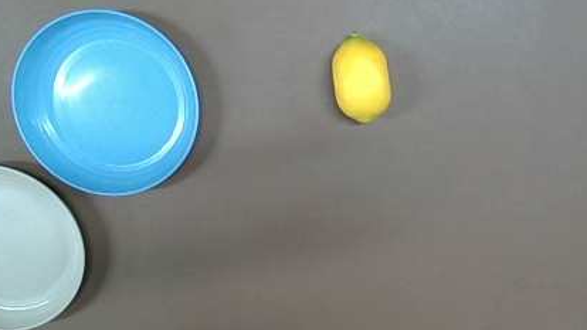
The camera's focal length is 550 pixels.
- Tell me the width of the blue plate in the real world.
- About 0.196 metres.
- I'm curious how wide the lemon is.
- About 0.056 metres.
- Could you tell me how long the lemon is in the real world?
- About 0.094 metres.
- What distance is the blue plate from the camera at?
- About 0.599 metres.
